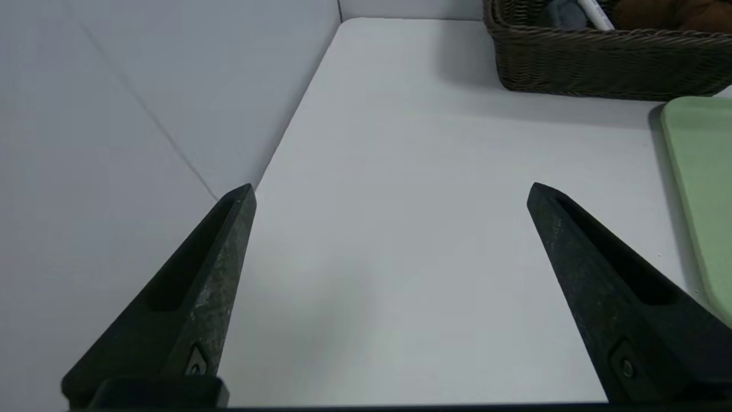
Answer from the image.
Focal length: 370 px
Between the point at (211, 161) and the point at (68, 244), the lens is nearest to the point at (68, 244).
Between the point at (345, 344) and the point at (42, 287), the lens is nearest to the point at (42, 287).
